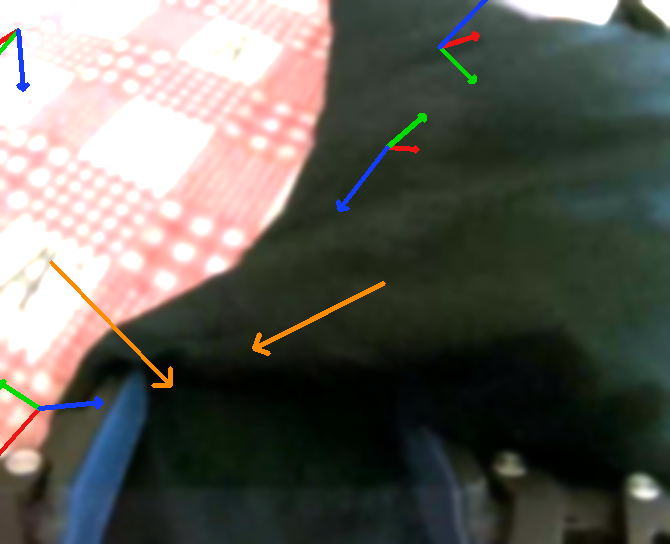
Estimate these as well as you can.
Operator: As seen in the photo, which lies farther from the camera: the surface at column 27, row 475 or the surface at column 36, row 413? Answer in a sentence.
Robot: The surface at column 36, row 413 is deeper.
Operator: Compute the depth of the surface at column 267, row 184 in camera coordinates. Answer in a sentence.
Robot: It's 0.144 m away.
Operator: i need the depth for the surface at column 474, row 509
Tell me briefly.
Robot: Around 0.070 m.
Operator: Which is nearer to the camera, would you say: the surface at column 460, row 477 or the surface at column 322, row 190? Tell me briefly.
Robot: Closer: the surface at column 460, row 477
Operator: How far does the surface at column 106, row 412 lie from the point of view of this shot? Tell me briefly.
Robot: About 0.083 m from the camera.
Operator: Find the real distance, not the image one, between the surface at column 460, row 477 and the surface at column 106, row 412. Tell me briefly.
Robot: About 0.080 m apart.
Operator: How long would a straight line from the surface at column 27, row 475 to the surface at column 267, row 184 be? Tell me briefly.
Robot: approx 0.119 m
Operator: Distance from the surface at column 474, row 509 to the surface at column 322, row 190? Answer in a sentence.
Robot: It's about 0.099 m.
